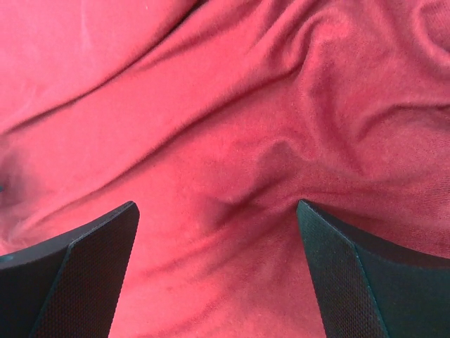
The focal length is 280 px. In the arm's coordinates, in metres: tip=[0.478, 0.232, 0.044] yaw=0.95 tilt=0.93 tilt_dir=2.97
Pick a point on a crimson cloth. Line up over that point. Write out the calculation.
Crimson cloth: at (214, 113)
Going straight down, the gripper lands at: (234, 200)
Gap right in the picture ≈ -0.012 m
Gap up in the picture ≈ 0.053 m
Picture right, in the arm's axes = (cos(yaw), sin(yaw)) = (cos(0.95), sin(0.95)) = (0.582, 0.813)
Picture up, in the arm's axes = (-sin(yaw), cos(yaw)) = (-0.813, 0.582)
Move = gap right · picture right + gap up · picture up = -0.012 · (0.582, 0.813) + 0.053 · (-0.813, 0.582) = (-0.050, 0.021) m
Goal = tip + move = (0.478, 0.232) + (-0.050, 0.021) = (0.428, 0.253) m
Length of the move = √((-0.050)² + 0.021²) = 0.054 m
Lined up to begin with (within 0.02 m)? 0.054 ≥ 0.02, so no
